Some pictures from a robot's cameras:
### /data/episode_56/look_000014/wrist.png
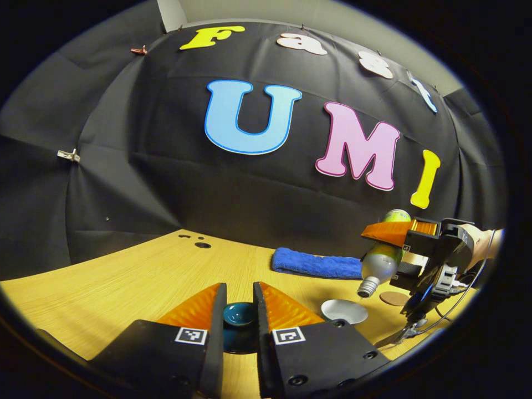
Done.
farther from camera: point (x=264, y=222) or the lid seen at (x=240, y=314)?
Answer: point (x=264, y=222)
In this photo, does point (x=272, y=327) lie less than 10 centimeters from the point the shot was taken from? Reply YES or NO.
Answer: YES.
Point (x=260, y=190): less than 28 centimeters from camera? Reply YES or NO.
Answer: NO.
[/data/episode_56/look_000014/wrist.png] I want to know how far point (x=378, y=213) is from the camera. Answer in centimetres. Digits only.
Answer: 62.9
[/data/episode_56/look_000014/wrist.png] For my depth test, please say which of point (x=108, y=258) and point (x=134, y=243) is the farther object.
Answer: point (x=134, y=243)
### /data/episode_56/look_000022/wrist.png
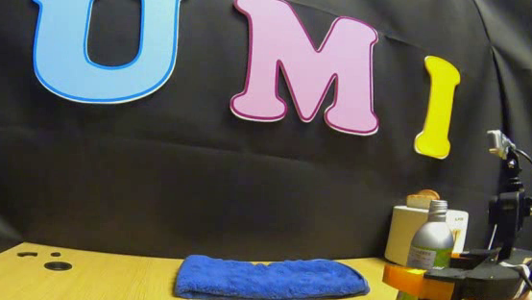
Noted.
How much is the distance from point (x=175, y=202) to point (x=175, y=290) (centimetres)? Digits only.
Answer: 21.2
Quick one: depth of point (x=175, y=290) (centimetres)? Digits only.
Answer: 43.6
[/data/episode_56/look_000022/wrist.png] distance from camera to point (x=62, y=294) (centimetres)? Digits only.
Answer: 31.3
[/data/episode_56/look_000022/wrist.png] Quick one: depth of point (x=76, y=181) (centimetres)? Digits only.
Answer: 51.5
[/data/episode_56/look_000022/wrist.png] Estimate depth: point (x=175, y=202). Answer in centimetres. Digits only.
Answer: 58.8
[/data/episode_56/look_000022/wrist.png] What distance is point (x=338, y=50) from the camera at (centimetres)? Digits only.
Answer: 68.1
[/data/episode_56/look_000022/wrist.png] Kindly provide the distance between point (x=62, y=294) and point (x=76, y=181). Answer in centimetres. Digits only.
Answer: 28.0
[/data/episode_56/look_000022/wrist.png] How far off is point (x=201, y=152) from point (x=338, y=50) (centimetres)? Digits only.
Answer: 41.8
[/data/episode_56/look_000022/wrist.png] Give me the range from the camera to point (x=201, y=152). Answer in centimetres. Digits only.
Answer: 59.4
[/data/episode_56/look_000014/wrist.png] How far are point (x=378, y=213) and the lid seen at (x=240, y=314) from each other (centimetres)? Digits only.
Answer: 72.1
